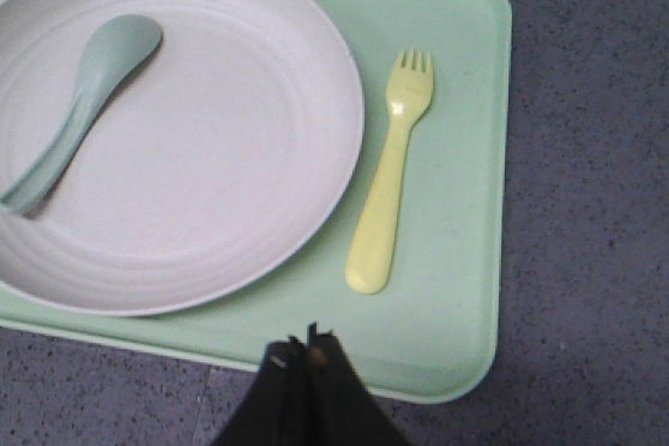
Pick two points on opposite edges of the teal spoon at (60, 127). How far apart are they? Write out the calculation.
Physical span ≈ 13.7 cm
Edge pixels: (3, 206), (142, 17)
Apparent span = √((142 − 3)² + (206 − 17)²) = 235 px
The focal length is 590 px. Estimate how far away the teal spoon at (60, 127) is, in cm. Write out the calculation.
Depth = focal length × physical span ÷ apparent span = 590 × 13.7 ÷ 235 = 34.4 cm
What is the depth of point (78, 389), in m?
0.279
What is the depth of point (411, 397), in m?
0.265
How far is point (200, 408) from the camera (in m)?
0.274
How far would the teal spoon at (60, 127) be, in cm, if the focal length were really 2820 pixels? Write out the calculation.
Depth = focal length × physical span ÷ apparent span = 2820 × 13.7 ÷ 235 = 164.4 cm
